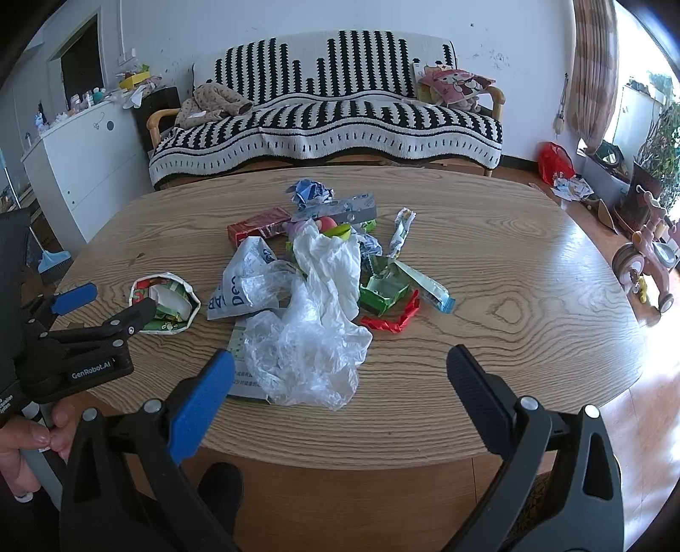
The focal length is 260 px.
Of the spot at (276,268) and the spot at (281,184), which one is farther from the camera?
(A) the spot at (276,268)
(B) the spot at (281,184)
Answer:
(B) the spot at (281,184)
Say which is nearer to the lens: the spot at (374,71) or the spot at (160,389).
(A) the spot at (374,71)
(B) the spot at (160,389)
Answer:
(B) the spot at (160,389)
Pick the nearer of the spot at (315,264) and the spot at (321,57).
(A) the spot at (321,57)
(B) the spot at (315,264)
Answer:
(B) the spot at (315,264)
How much is the distance from the spot at (487,145) to the spot at (160,389)?
(A) 27cm
(B) 45cm
(C) 128cm
(D) 76cm
Answer:
(C) 128cm
What's the distance from my viewpoint to the spot at (487,145)?
(A) 89cm
(B) 37cm
(C) 57cm
Answer:
(A) 89cm
Roughly how far is the spot at (276,268) from the spot at (315,264) in the actual scene?
(A) 6cm
(B) 4cm
(C) 3cm
(D) 2cm
Answer:
(B) 4cm
